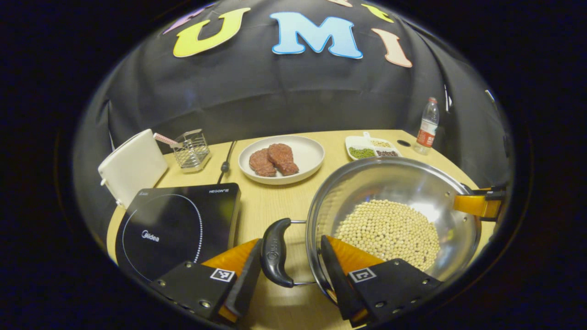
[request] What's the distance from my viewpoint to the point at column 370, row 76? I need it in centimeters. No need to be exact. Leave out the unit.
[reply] 44
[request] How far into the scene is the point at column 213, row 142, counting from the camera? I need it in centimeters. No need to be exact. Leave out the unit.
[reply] 53
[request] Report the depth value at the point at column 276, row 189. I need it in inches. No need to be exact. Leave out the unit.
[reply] 12
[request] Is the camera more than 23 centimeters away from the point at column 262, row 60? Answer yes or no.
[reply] yes
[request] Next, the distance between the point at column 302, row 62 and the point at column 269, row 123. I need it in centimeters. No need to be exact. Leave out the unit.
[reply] 30
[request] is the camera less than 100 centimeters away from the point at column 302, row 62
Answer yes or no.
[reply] yes
